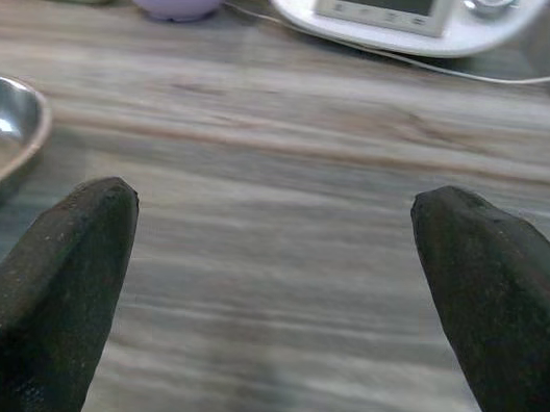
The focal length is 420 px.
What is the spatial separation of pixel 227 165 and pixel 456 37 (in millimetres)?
259

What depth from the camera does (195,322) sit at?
0.170m

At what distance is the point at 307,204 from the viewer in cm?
23.5

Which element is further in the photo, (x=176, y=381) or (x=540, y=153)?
(x=540, y=153)

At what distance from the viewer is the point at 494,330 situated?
72mm

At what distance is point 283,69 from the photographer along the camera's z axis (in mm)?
379

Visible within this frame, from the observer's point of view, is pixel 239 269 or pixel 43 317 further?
pixel 239 269

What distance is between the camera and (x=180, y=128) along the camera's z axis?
0.928 feet

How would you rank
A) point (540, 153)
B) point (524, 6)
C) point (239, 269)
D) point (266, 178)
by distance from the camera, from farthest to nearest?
point (524, 6), point (540, 153), point (266, 178), point (239, 269)

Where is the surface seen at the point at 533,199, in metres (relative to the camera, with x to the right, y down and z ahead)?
(0.154, -0.004, 0.260)

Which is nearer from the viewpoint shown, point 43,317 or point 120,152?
point 43,317

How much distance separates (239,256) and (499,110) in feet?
0.887

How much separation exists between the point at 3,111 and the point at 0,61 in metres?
0.143

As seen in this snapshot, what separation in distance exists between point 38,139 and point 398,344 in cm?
18.8

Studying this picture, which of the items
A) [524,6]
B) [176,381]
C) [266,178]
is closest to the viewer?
[176,381]

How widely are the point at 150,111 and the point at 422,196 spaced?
0.786ft

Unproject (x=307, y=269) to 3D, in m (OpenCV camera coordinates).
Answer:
(0.015, 0.029, 0.198)

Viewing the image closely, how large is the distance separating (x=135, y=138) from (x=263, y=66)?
0.524 ft

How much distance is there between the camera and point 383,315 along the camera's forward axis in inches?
7.20

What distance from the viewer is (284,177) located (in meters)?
0.251

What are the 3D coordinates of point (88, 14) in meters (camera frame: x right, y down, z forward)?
(-0.209, -0.215, 0.452)

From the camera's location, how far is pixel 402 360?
0.550 ft

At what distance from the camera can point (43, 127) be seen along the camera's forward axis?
206 mm
